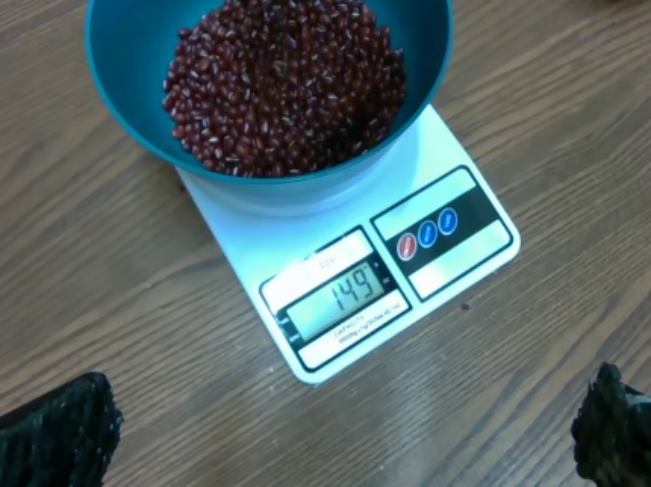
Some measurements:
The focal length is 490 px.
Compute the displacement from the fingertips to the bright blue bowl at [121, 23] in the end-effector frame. left: 11.6 cm / up: 5.7 cm / forward: 18.9 cm
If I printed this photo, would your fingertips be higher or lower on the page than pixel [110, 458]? higher
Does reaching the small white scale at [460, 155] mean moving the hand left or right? right
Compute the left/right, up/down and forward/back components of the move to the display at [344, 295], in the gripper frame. left: 0.7 cm / down: 8.2 cm / forward: 15.9 cm
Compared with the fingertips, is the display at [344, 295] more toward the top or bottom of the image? top
